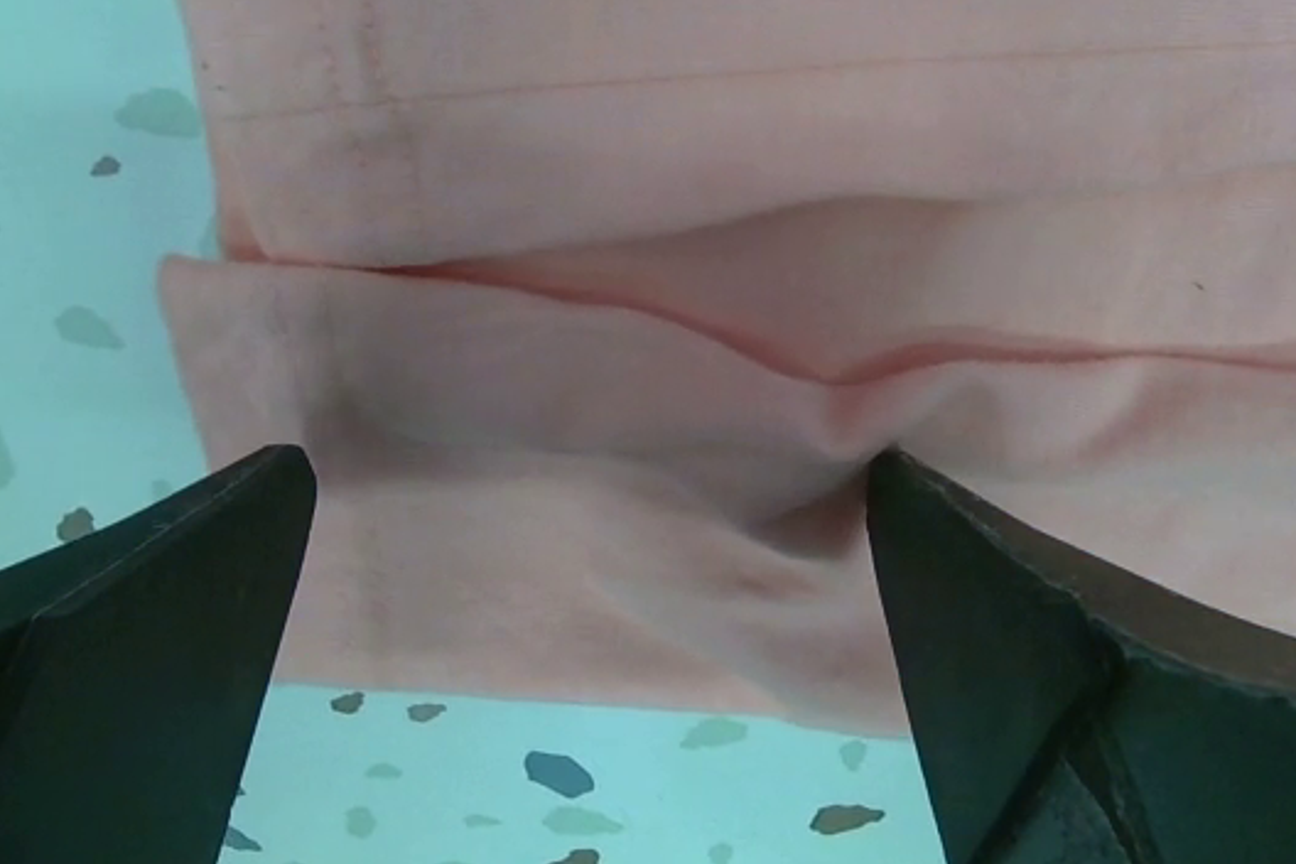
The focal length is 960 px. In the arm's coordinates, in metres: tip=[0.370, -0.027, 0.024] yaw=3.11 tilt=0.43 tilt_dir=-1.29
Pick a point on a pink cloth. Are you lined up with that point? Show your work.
Pink cloth: at (725, 106)
Spot straight below the gripper: (592, 451)
Offset right in the image: about 0.018 m
Offset up in the image: about 0.055 m
Image right, in the arm's axes = (cos(yaw), sin(yaw)) = (cos(3.11), sin(3.11)) = (-1.000, 0.032)
Image up, in the arm's axes = (-sin(yaw), cos(yaw)) = (-0.032, -1.000)
Move = offset right * image right + offset up * image up = 0.018 * (-1.000, 0.032) + 0.055 * (-0.032, -1.000) = (-0.020, -0.054) m
Target = tip + move = (0.370, -0.027) + (-0.020, -0.054) = (0.350, -0.081) m
Length of the move = sqrt((-0.020)^2 + (-0.054)^2) = 0.058 m
Lined up (within 0.02 m)? 0.058 >= 0.02, so no
